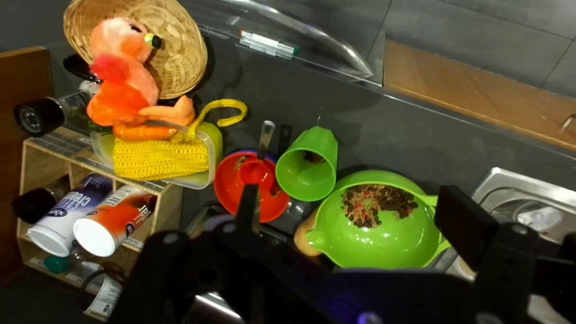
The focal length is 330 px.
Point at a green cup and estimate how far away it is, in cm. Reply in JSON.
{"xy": [304, 177], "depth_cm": 52.4}
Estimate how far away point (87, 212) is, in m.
0.57
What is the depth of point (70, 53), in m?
0.62
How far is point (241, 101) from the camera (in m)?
0.56
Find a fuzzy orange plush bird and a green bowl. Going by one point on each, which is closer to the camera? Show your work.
Fuzzy orange plush bird: pixel (123, 106), depth ≈ 46.4 cm
Green bowl: pixel (402, 244), depth ≈ 56.6 cm
Depths: 46.4 < 56.6
Closer to the camera: fuzzy orange plush bird
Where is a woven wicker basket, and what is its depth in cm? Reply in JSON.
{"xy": [174, 64], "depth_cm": 54.7}
